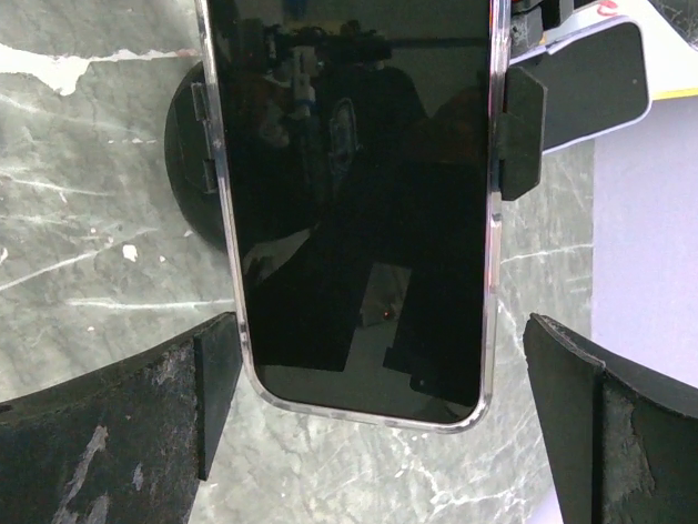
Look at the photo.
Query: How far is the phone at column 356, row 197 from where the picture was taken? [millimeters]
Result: 120 mm.
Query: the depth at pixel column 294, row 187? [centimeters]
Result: 12.5 cm.
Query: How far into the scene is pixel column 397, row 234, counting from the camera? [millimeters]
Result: 119 mm.
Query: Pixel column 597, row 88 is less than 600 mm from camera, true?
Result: Yes.
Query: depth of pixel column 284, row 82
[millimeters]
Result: 118 mm.
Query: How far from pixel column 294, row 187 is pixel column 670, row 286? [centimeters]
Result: 63.9 cm.
